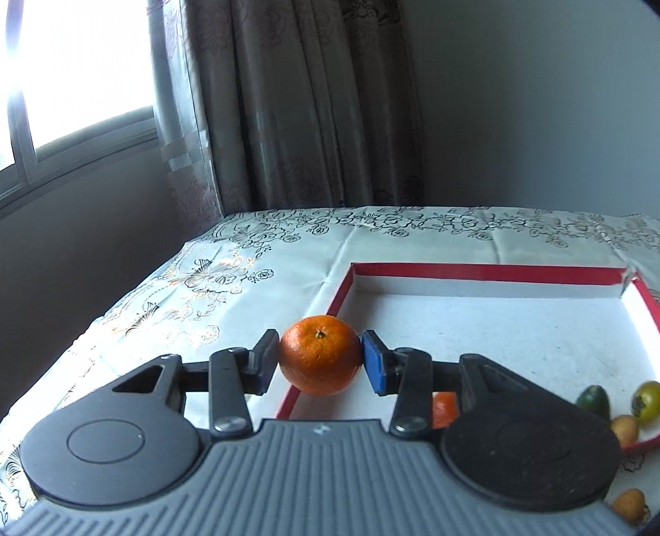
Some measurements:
please estimate depth for the red tray located at (x=487, y=272)
(in cm) Answer in a sentence.
=> From the look of it, the red tray located at (x=487, y=272) is 26.3 cm from the camera.
Could you figure out which of point (x=547, y=383) and the mandarin located at (x=320, y=356) is farther away? Answer in a sentence.
=> Of point (x=547, y=383) and the mandarin located at (x=320, y=356), the camera is farther from point (x=547, y=383).
Is point (x=556, y=325) or point (x=251, y=80) the nearer one? Answer in a sentence.
=> From the camera's viewpoint, the closer of point (x=556, y=325) and point (x=251, y=80) is point (x=556, y=325).
Along the camera's optical axis, how much farther is point (x=370, y=195) than point (x=185, y=355)? (in cm) Answer in a sentence.
=> How much farther point (x=370, y=195) is than point (x=185, y=355) from the camera: 64.2 cm.
